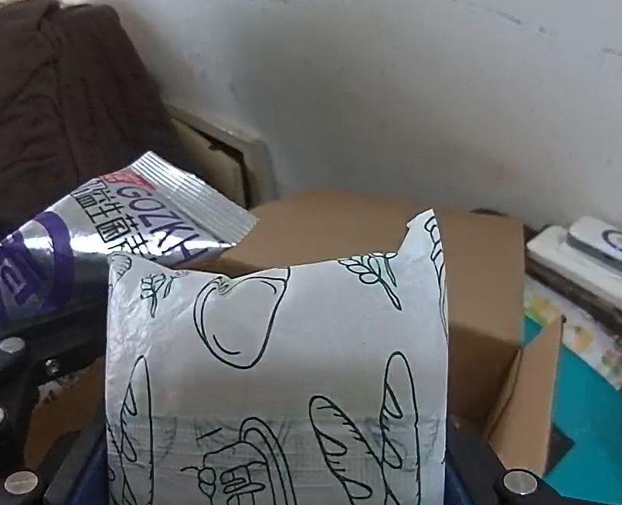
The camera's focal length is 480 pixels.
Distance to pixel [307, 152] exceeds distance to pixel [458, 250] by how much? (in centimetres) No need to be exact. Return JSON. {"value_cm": 37}
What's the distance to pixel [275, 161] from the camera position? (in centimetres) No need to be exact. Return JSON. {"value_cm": 80}
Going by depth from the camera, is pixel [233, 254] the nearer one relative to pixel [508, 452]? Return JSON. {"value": false}
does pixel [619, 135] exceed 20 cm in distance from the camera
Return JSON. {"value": true}
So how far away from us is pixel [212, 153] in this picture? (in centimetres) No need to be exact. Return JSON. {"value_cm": 90}
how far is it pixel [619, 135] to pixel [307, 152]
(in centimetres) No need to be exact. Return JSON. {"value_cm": 47}
